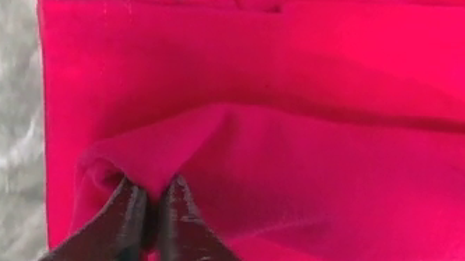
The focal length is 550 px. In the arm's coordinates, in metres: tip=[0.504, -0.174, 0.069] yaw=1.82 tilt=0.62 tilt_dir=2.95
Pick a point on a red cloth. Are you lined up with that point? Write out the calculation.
Red cloth: at (373, 123)
Spot straight below the gripper: (133, 138)
Error right in the image ~ 0.093 m
Error up in the image ~ -0.004 m
Image right, in the arm's axes = (cos(yaw), sin(yaw)) = (cos(1.82), sin(1.82)) = (-0.247, 0.969)
Image up, in the arm's axes = (-sin(yaw), cos(yaw)) = (-0.969, -0.247)
Move = error right * image right + error up * image up = 0.093 * (-0.247, 0.969) + (-0.004) * (-0.969, -0.247) = (-0.019, 0.091) m
Goal = tip + move = (0.504, -0.174) + (-0.019, 0.091) = (0.485, -0.083) m
Length of the move = sqrt((-0.019)**2 + 0.091**2) = 0.093 m
Lined up (within 0.02 m)? 0.093 >= 0.02, so no
